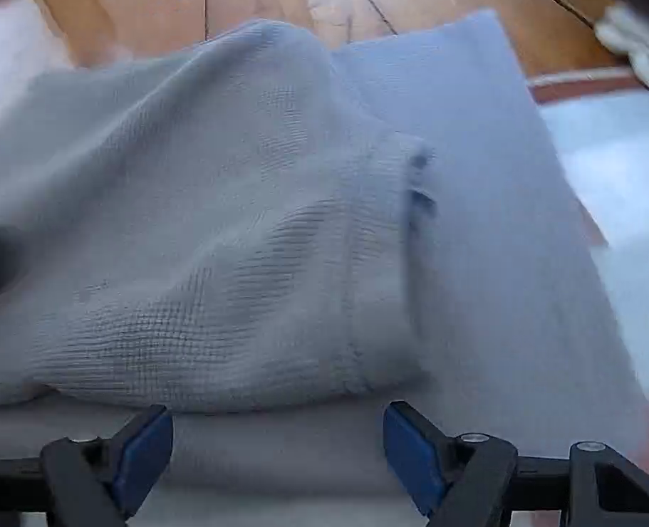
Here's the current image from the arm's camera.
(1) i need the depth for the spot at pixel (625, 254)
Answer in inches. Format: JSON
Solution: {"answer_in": 8.2}
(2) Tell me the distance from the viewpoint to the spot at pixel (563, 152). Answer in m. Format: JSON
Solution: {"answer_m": 0.254}
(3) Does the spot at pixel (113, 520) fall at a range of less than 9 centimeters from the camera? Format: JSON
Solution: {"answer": true}
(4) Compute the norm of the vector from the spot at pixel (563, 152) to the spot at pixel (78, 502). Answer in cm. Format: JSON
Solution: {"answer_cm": 26.6}
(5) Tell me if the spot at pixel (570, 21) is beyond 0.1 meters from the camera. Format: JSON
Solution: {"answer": true}
